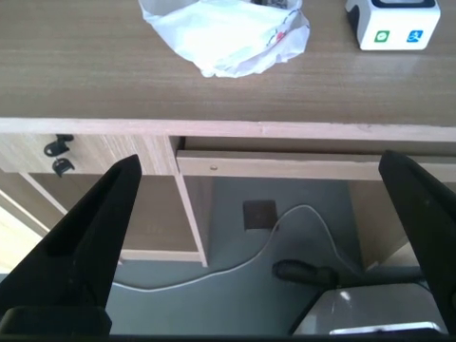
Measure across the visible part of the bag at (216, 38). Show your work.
Physical size ≈ 20.1 cm
Edges: (162, 38), (308, 38)
Size in pixels = 308 - 162 = 146 px
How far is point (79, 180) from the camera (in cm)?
73.4
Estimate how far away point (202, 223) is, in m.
0.843
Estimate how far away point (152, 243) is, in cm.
93.1
